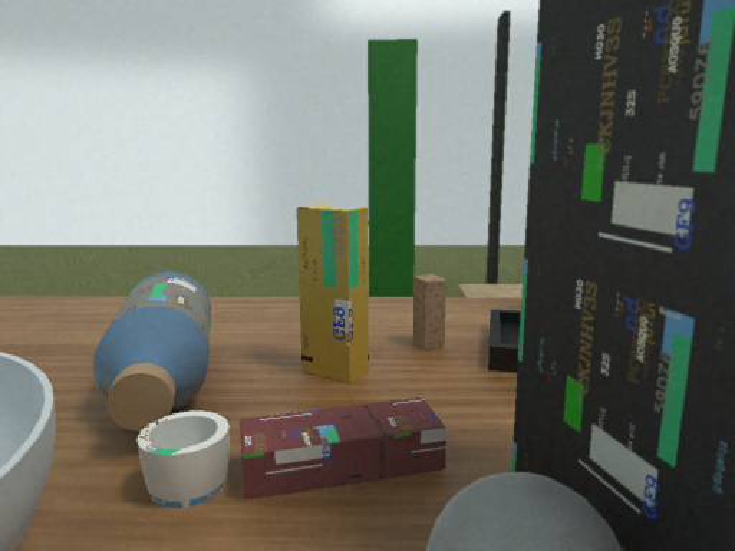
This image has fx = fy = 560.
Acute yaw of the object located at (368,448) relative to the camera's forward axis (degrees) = 76°
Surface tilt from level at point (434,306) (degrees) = 90°
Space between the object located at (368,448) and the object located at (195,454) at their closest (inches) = 0.2in
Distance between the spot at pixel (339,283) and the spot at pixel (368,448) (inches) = 4.8in
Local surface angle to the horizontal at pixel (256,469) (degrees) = 90°
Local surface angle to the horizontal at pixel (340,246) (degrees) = 90°
